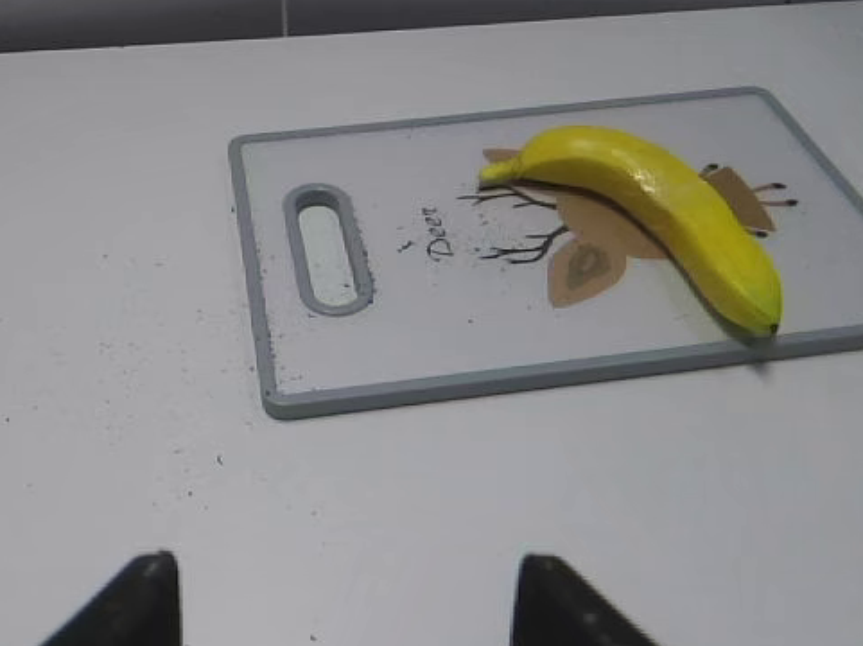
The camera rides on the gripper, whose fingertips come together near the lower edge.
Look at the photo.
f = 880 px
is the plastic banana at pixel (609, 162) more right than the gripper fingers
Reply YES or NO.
YES
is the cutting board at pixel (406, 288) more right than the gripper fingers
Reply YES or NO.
YES
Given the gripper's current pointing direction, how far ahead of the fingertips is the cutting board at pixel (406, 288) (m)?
0.363m forward.
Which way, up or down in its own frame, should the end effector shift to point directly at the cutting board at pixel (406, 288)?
Down.
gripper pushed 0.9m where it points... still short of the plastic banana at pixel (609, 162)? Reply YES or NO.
NO
